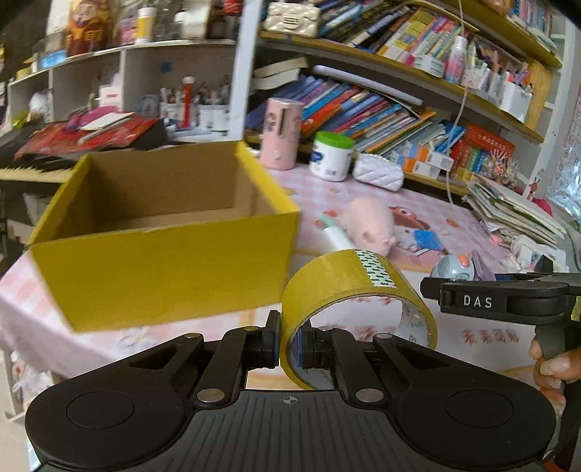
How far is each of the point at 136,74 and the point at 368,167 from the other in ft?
2.65

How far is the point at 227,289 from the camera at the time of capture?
10.20 inches

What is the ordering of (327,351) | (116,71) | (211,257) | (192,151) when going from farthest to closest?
(116,71)
(192,151)
(211,257)
(327,351)

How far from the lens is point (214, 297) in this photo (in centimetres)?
25.8

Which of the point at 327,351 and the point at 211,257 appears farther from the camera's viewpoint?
the point at 211,257

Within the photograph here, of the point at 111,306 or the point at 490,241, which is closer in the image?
the point at 111,306

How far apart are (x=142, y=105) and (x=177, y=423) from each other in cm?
97.5

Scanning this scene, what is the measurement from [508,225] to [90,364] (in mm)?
854

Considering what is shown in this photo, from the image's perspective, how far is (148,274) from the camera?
0.681 feet

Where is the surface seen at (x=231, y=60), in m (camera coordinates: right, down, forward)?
(-0.214, -0.674, 0.771)

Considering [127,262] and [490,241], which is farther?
[490,241]

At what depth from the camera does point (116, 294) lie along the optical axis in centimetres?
20.6

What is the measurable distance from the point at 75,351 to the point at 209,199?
11.91 inches

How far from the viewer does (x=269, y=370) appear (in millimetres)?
239

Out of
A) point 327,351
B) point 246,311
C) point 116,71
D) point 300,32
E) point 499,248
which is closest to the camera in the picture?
point 327,351

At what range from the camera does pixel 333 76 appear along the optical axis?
60.0 cm

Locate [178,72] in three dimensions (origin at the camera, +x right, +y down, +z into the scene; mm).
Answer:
(-425, -672, 796)

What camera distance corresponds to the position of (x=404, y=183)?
72.0cm

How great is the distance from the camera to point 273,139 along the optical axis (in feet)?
1.91

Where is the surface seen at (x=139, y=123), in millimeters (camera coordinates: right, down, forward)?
(-414, -345, 594)

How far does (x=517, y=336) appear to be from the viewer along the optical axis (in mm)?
314

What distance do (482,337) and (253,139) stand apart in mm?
680

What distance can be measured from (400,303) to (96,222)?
463 mm
